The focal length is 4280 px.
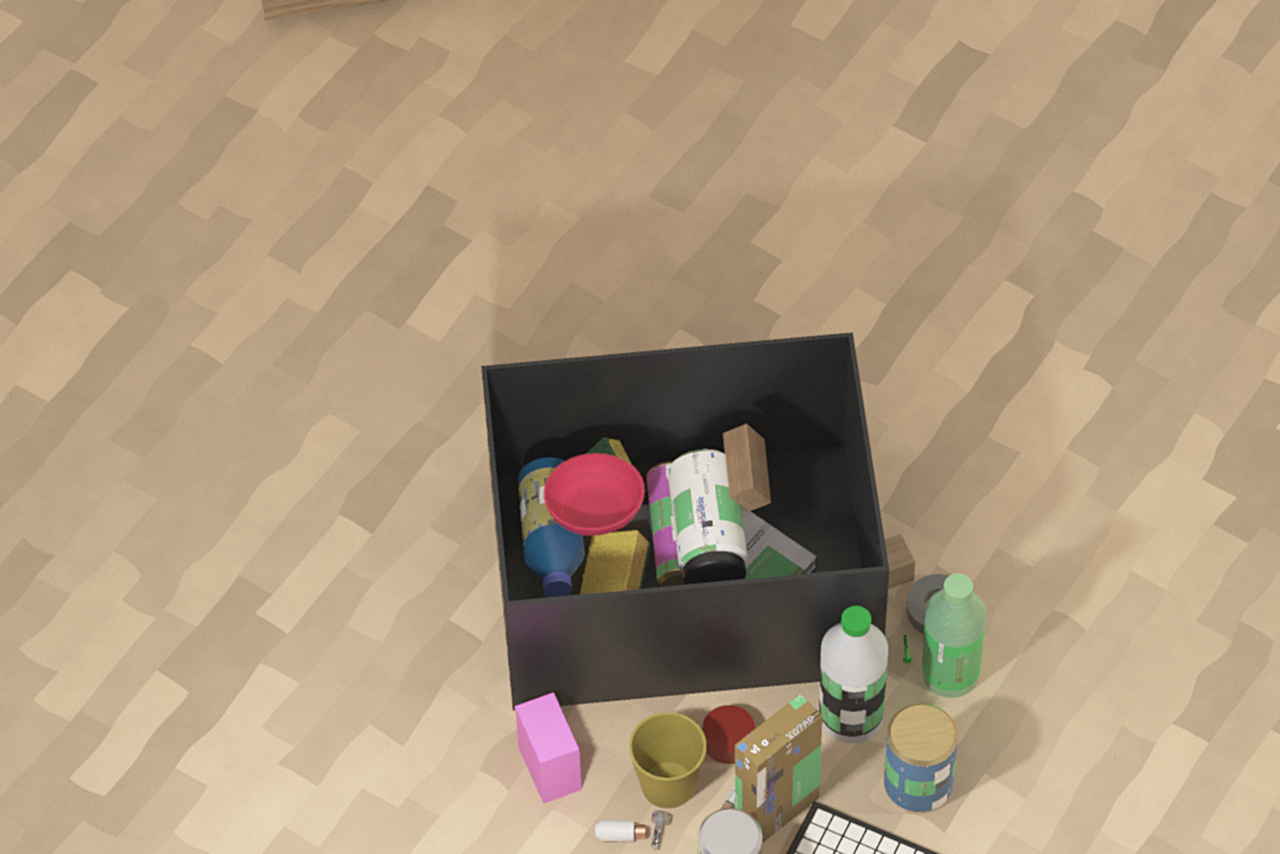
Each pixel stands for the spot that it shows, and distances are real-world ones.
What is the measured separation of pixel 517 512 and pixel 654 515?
0.619ft

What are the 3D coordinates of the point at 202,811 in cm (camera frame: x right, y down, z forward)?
(-46.3, 40.7, 453.1)

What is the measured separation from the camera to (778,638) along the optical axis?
4519mm

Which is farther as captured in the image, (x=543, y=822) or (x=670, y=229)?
(x=670, y=229)

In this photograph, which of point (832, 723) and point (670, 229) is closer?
point (832, 723)

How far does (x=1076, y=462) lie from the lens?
4.753 metres

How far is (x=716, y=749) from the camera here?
4.532 metres

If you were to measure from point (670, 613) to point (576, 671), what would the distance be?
144 mm

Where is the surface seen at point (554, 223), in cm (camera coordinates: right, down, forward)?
(-9.9, -23.5, 494.3)

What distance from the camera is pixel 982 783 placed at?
4535 mm

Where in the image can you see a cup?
[667,758]

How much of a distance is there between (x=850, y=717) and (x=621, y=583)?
0.288 m

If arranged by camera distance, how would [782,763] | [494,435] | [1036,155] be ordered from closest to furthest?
[782,763] < [494,435] < [1036,155]

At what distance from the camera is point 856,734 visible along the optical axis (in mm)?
4547

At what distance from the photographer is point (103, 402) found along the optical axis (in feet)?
15.803

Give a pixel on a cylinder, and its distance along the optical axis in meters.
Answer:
(726, 731), 4.541 meters

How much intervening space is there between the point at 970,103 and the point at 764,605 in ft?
2.769

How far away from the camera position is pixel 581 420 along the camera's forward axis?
4670 mm

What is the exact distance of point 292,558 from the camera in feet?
15.422
